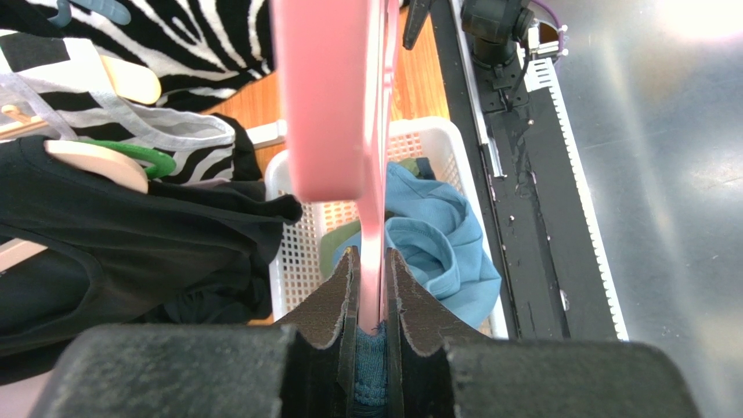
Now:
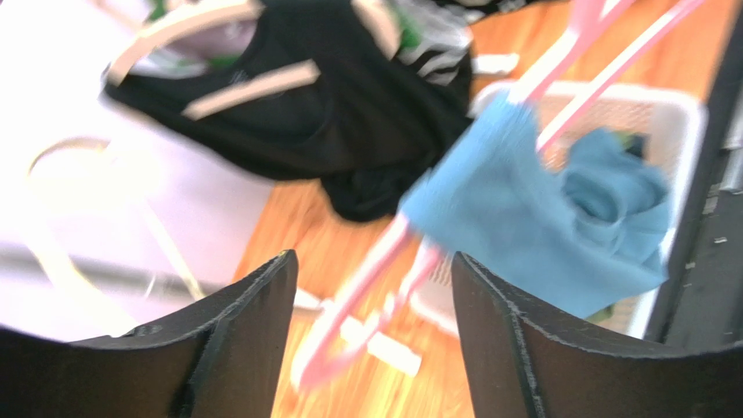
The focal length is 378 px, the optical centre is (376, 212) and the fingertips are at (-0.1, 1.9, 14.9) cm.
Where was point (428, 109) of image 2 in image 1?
[218, 222]
